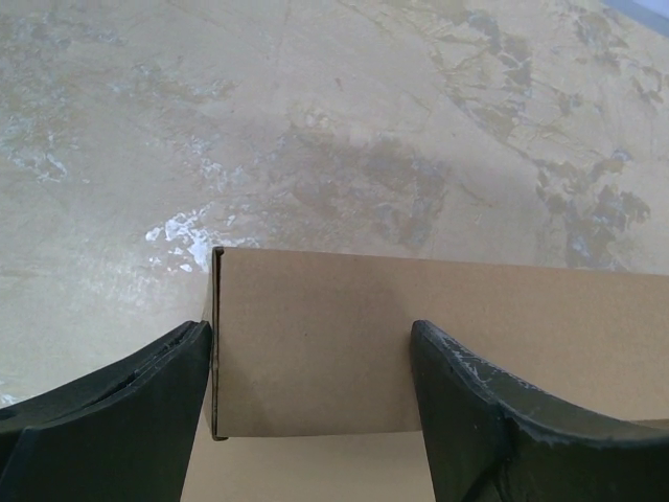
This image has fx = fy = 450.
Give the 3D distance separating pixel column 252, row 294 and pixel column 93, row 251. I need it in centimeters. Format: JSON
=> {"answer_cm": 20.9}
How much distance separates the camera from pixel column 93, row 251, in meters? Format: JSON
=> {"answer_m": 0.304}
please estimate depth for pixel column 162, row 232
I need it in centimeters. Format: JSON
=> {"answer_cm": 31.6}
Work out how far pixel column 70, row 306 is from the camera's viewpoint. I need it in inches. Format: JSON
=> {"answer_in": 11.7}
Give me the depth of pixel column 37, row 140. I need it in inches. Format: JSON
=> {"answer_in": 11.9}
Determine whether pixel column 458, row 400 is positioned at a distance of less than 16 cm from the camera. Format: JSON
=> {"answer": true}
